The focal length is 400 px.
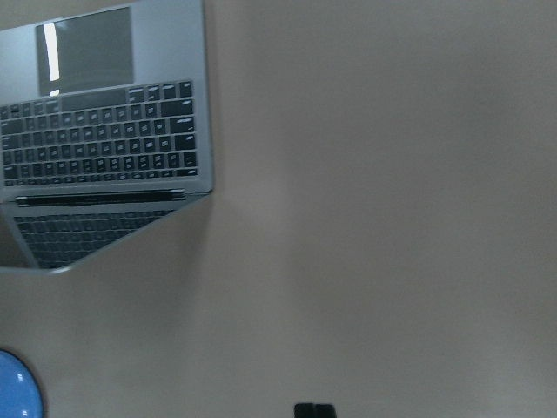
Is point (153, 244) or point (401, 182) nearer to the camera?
point (401, 182)

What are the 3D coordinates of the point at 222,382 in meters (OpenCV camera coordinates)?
(-0.063, 0.193, 0.443)

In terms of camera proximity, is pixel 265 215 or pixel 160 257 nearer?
pixel 265 215

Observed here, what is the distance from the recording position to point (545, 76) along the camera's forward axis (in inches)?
13.20

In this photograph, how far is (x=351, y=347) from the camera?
39.8 cm

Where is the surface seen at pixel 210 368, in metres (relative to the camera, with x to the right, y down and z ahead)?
(-0.077, 0.179, 0.446)

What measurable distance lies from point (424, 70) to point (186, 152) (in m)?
0.249

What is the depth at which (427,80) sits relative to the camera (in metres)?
0.363

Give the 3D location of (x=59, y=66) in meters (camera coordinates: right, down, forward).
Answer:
(-0.260, -0.167, 0.474)

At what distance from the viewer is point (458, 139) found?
35.9 cm

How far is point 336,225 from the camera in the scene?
0.395 m

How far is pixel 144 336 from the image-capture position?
1.538ft

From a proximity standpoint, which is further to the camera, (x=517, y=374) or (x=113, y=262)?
(x=113, y=262)

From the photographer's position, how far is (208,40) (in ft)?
1.393

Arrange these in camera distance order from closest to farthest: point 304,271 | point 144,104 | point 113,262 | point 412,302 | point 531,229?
point 531,229 → point 412,302 → point 304,271 → point 144,104 → point 113,262

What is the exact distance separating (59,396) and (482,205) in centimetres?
54.4

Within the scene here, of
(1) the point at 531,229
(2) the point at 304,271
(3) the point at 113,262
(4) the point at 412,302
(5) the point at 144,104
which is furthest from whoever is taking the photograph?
(3) the point at 113,262

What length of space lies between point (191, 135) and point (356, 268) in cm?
21.9

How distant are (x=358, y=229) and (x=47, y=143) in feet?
1.251

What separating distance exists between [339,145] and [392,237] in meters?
0.101

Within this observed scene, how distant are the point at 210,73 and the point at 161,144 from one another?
0.303 feet

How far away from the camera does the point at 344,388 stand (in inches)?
15.85

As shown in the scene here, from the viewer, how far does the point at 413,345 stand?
38.0cm
